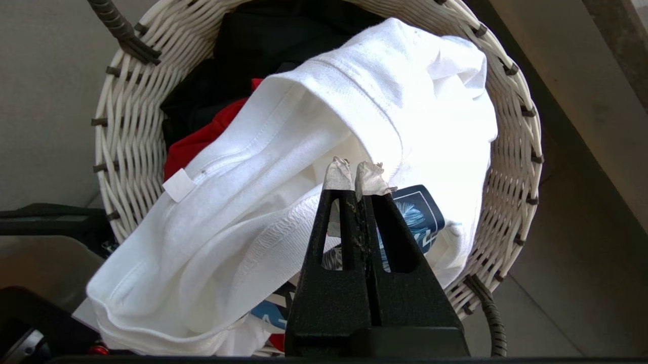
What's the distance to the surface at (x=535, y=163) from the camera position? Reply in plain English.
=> Looks like 270 millimeters.
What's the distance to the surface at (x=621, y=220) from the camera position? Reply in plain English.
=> Looks like 653 millimeters.
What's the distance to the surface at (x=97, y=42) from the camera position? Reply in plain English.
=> Looks like 516 millimeters.
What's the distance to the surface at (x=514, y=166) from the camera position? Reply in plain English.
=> Looks like 289 millimeters.
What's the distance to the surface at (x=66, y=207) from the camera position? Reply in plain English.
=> Looks like 452 millimeters.
